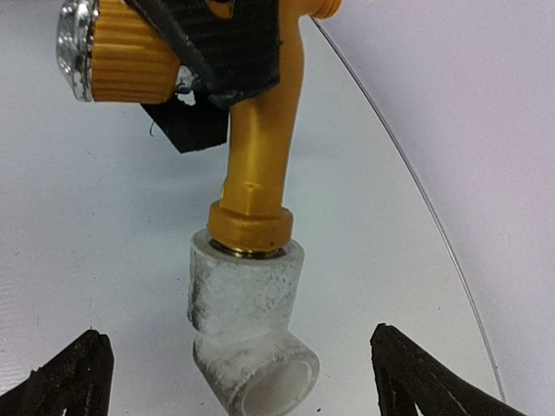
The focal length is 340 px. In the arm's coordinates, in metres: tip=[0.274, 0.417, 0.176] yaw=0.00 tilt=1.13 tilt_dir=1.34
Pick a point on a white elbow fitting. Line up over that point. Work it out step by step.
White elbow fitting: pixel (247, 303)
Where the gripper would land: (238, 351)
Offset right in the image ≈ 0.000 m
Offset up in the image ≈ 0.015 m
Image right, in the arm's axes = (cos(yaw), sin(yaw)) = (cos(0.00), sin(0.00)) = (1.000, 0.000)
Image up, in the arm's axes = (-sin(yaw), cos(yaw)) = (0.000, 1.000)
Move = offset right · image right + offset up · image up = 0.000 · (1.000, 0.000) + 0.015 · (0.000, 1.000) = (0.000, 0.015) m
New position = tip + move = (0.274, 0.417) + (0.000, 0.015) = (0.274, 0.432) m
Length of the move = √(0.000² + 0.015²) = 0.015 m
Lined up to begin with (within 0.02 m)? 0.015 < 0.02, so yes
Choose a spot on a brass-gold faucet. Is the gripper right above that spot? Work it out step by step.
Brass-gold faucet: pixel (261, 142)
Where the gripper would land: (238, 351)
Offset right in the image ≈ -0.009 m, after correcting for the viewing angle (in raw pixels, the point is right of the landing spot)
Offset up in the image ≈ 0.054 m
Image right, in the arm's axes = (cos(yaw), sin(yaw)) = (cos(0.00), sin(0.00)) = (1.000, 0.000)
Image up, in the arm's axes = (-sin(yaw), cos(yaw)) = (0.000, 1.000)
Move = offset right · image right + offset up · image up = -0.009 · (1.000, 0.000) + 0.054 · (0.000, 1.000) = (-0.009, 0.054) m
New position = tip + move = (0.274, 0.417) + (-0.009, 0.054) = (0.265, 0.471) m
Length of the move = √((-0.009)² + 0.054²) = 0.055 m
Lined up (within 0.02 m)? 0.055 ≥ 0.02, so no
